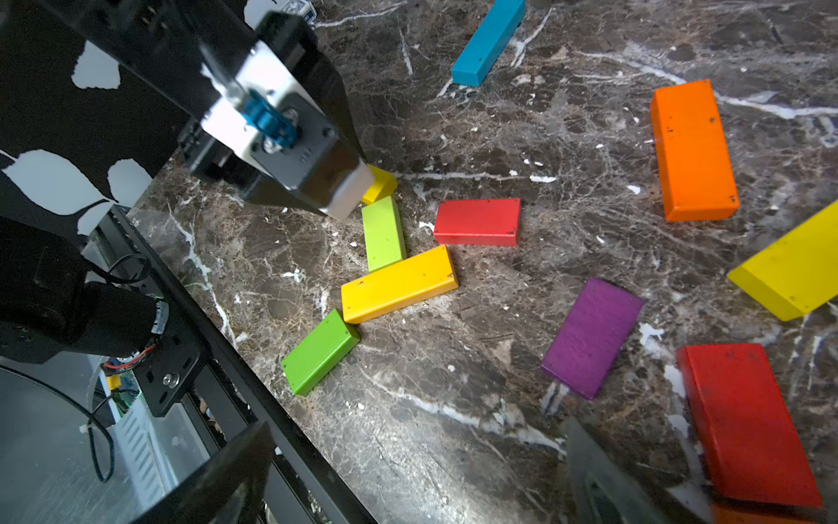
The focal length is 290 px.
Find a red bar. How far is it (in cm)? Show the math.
Position in the image: (472, 222)
Edges: (436, 219), (518, 222)
Size in the image = √((518 − 436)² + (222 − 219)²) = 82 px
Actual size ≈ 5.9 cm
Distance = focal length × actual size ÷ size in the image = 290 × 5.9 ÷ 82 = 20.9 cm
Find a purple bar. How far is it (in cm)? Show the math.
Position in the image: (600, 319)
Edges: (565, 384), (618, 288)
Size in the image = √((618 − 565)² + (384 − 288)²) = 110 px
Actual size ≈ 5.9 cm
Distance = focal length × actual size ÷ size in the image = 290 × 5.9 ÷ 110 = 15.6 cm
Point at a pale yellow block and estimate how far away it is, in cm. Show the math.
Position in the image: (420, 277)
Edges: (342, 305), (451, 265)
Size in the image = √((451 − 342)² + (305 − 265)²) = 116 px
Actual size ≈ 9.0 cm
Distance = focal length × actual size ÷ size in the image = 290 × 9.0 ÷ 116 = 22.5 cm
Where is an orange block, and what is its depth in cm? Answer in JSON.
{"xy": [694, 159], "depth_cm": 17.5}
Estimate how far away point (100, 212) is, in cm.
48.5
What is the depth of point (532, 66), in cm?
26.3
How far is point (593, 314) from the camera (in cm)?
16.5
